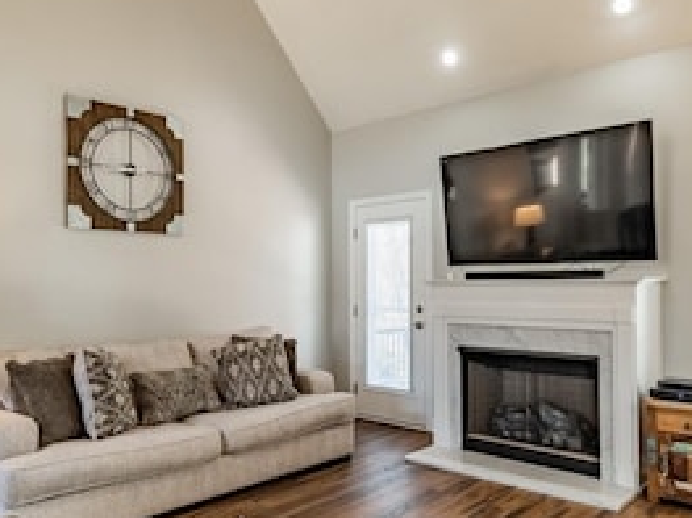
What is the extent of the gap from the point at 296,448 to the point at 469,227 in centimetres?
205

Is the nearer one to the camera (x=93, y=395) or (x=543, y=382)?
(x=93, y=395)

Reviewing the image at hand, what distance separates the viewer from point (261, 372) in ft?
13.6

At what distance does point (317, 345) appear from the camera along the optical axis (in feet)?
18.5

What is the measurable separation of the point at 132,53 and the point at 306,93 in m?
1.75

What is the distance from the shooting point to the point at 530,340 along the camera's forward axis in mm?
4168

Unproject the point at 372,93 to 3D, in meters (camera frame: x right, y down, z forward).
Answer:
(0.20, -1.36, 5.35)

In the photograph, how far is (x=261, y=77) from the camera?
5200 mm

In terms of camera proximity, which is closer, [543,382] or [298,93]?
[543,382]

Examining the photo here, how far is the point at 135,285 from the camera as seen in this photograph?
4300 mm

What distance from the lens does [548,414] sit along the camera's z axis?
4.18 m

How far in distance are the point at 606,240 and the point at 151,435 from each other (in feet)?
9.79

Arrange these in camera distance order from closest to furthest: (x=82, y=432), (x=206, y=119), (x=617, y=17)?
1. (x=82, y=432)
2. (x=617, y=17)
3. (x=206, y=119)

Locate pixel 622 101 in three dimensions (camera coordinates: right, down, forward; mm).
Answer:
(1764, -1004, 4210)

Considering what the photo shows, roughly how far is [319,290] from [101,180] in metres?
2.22

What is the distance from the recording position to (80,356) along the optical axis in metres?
3.46

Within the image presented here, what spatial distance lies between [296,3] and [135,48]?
1.35 meters

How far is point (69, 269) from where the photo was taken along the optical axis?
3975mm

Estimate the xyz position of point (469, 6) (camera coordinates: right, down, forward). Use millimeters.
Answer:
(807, -1669, 4335)

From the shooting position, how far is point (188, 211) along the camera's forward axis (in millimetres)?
4622

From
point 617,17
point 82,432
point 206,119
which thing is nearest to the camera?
point 82,432

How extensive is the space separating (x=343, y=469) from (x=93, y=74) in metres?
3.06

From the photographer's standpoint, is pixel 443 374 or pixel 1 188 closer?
pixel 1 188
